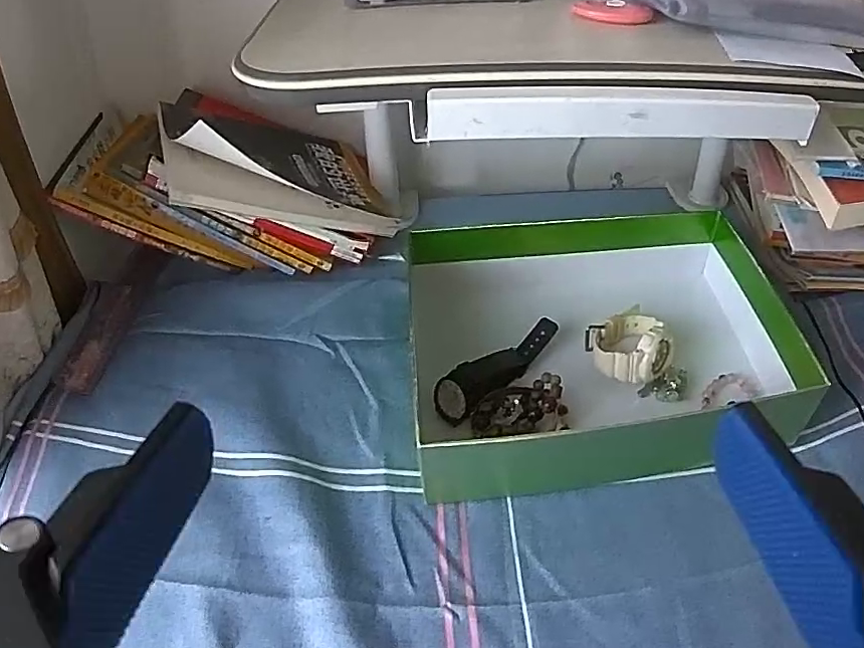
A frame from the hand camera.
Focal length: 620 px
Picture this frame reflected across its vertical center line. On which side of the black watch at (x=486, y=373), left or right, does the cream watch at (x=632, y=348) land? left
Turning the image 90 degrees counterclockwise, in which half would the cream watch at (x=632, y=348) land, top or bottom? top
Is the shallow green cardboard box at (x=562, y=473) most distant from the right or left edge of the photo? left
